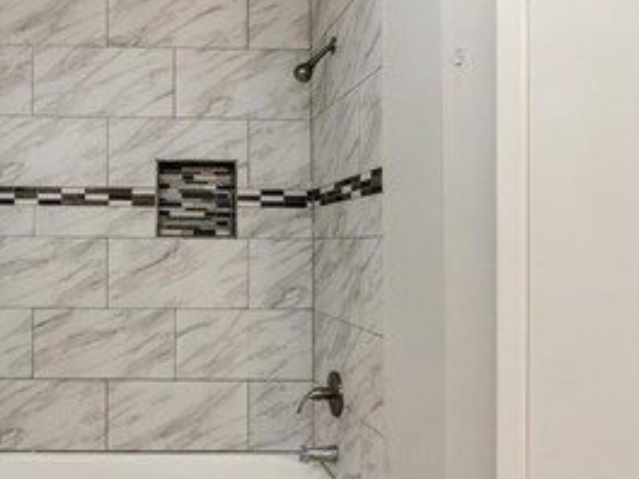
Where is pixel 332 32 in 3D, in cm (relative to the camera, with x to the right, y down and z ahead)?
(2, -78, 258)

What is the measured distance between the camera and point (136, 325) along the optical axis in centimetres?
266

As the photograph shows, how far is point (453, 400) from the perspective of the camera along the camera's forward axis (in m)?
1.66

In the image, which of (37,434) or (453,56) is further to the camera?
(37,434)

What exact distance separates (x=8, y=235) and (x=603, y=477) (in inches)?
85.8

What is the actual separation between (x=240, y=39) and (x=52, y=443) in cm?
191

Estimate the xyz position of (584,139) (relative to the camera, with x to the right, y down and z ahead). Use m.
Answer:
(0.49, -0.19, 1.46)

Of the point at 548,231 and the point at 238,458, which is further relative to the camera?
the point at 238,458

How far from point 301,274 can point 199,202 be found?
540 mm

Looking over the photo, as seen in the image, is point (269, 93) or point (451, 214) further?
point (269, 93)

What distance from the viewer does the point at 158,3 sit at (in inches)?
107

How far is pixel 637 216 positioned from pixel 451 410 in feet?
1.94

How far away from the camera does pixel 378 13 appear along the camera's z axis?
2.06 meters

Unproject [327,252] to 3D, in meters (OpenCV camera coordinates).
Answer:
(0.00, 0.06, 2.62)

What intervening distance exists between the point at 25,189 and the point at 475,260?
182 centimetres

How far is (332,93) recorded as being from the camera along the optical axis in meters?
2.56

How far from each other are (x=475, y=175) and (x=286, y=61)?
147cm

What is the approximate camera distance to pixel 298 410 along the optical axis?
2.73m

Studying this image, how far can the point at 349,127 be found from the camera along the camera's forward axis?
92.6 inches

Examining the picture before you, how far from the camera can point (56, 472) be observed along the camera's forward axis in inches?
96.6

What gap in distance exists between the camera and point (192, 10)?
109 inches
